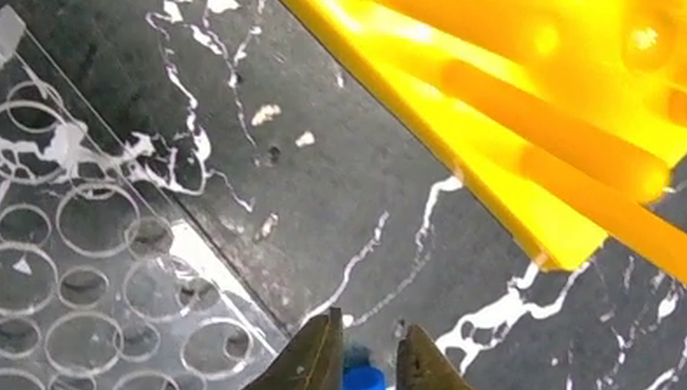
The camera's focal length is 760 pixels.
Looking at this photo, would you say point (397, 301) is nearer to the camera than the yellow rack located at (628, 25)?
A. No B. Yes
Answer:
A. No
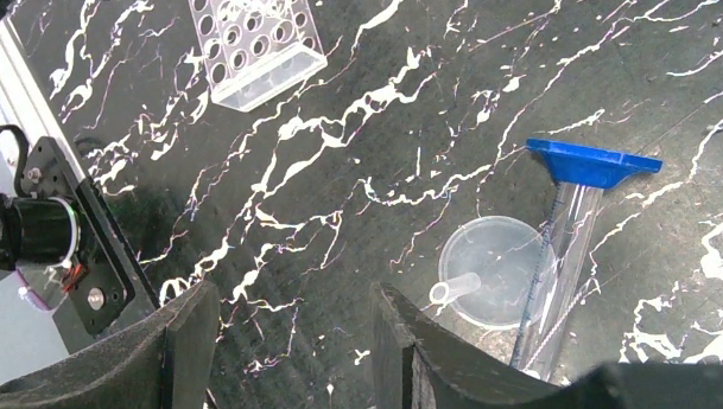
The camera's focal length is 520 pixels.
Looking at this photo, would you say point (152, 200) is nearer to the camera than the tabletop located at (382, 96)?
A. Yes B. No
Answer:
B. No
